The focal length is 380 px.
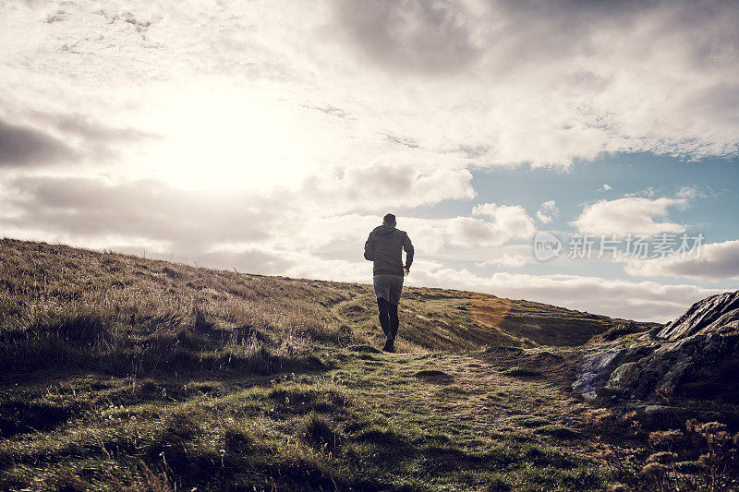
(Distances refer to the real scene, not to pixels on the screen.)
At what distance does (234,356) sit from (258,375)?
3.24ft

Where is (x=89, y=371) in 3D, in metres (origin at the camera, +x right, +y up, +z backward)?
(-5.36, -2.40, -7.27)

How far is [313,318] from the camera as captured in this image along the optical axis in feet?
53.2

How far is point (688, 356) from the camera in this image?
20.5 ft

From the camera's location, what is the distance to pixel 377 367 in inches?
409

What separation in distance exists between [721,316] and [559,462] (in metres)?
5.54

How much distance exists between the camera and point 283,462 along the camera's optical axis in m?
4.37

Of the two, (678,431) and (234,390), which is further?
(234,390)

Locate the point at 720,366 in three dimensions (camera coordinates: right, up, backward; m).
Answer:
(5.47, -1.87, -5.92)

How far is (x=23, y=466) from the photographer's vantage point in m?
3.98

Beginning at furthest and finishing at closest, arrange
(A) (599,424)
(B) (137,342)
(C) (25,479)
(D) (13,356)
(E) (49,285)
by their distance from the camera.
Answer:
(E) (49,285), (B) (137,342), (D) (13,356), (A) (599,424), (C) (25,479)

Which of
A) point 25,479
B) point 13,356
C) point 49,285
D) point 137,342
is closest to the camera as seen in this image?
point 25,479

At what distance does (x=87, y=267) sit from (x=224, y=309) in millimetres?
7984

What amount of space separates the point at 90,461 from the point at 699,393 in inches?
323

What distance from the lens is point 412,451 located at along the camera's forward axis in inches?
203

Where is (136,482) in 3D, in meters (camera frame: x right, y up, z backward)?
(-2.32, -2.35, -3.79)

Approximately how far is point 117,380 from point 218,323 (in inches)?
191

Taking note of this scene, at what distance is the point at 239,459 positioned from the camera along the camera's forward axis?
4.44 m

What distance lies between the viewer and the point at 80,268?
16.2 meters

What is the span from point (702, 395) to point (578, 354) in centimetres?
385

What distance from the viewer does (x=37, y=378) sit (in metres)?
6.67

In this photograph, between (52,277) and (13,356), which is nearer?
(13,356)

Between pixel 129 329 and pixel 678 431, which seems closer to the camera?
pixel 678 431
